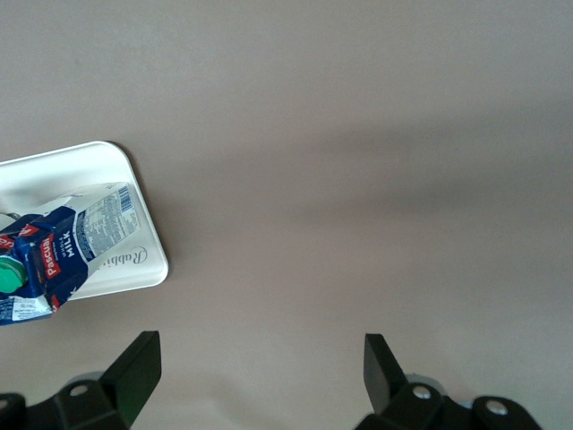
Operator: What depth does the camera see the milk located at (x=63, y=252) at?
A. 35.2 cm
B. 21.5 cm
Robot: A
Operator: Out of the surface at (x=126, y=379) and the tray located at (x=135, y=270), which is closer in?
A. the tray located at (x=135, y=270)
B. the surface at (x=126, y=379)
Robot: B
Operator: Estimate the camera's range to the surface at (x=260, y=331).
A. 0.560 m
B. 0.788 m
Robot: A
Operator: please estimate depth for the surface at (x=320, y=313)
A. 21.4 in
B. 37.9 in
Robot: A
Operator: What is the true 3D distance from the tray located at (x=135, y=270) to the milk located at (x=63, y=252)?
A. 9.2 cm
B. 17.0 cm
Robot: B
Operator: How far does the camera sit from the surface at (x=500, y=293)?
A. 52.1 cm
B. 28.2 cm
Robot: A
